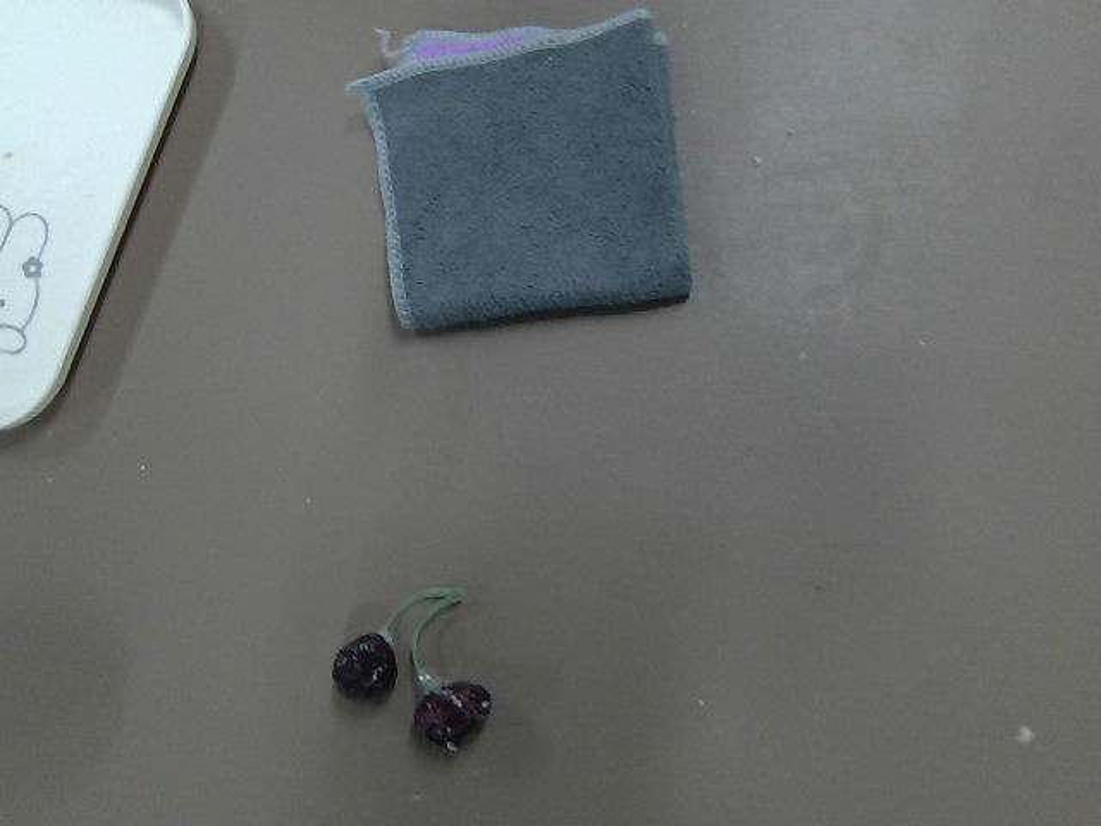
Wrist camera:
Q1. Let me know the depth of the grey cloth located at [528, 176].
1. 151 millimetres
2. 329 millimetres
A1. 2

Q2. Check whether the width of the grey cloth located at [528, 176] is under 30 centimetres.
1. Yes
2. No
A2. 1

